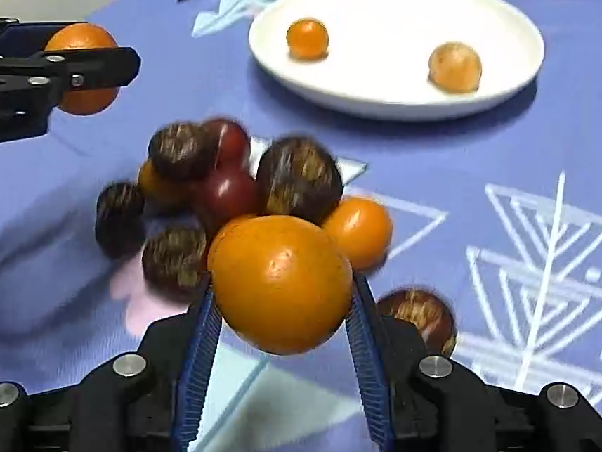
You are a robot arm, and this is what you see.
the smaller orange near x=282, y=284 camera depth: 9.6 cm.
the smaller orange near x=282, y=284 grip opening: 3.5 cm.
